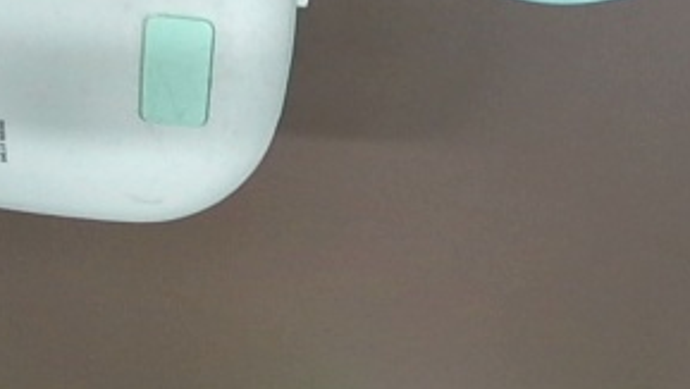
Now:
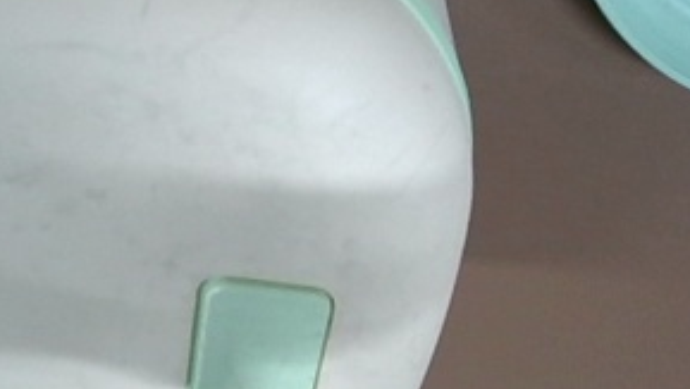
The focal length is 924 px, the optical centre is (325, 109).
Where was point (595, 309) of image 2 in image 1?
[459, 174]
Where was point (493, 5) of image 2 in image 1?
out of view
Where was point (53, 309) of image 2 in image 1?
[66, 39]
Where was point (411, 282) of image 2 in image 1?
[256, 18]
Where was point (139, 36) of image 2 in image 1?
out of view
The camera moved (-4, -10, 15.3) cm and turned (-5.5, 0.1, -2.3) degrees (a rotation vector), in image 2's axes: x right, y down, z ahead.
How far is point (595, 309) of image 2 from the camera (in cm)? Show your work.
In image 1: (459, 174)
Lens distortion: small
Without the rotation = (459, 174) rotated by (5.5, -0.1, 2.3) degrees = (456, 90)
Parallax in y = 90 - 309 = -219 px
Pixels from centre = 90 - 109 = -19 px
Depth = (focal length * move down - pixels from centre * move ahead) / parallax = (924 * (-10) - (-19) * 15.3) / (-219) = (-9240 - (-290.7)) / (-219) = -8949.3 / (-219) = 40.9 cm
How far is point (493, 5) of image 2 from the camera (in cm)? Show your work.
In image 1: out of view, so can't triangulate
Depth by eye ~ 33.6 cm
